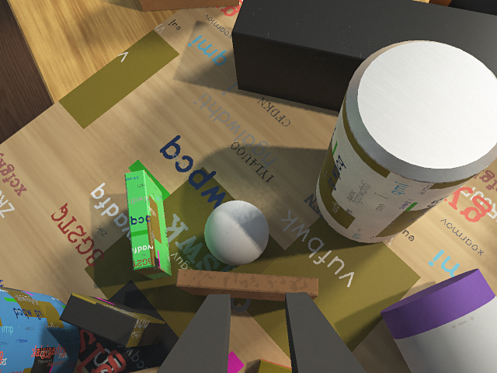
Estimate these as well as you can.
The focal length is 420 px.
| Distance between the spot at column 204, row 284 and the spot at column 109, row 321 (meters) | 0.049 |
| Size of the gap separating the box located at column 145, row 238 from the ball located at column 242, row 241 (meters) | 0.027 |
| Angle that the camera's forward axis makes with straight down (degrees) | 20 |
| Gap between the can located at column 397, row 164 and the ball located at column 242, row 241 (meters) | 0.037 |
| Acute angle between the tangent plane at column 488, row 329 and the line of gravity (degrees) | 78 |
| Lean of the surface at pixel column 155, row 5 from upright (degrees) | 0 |
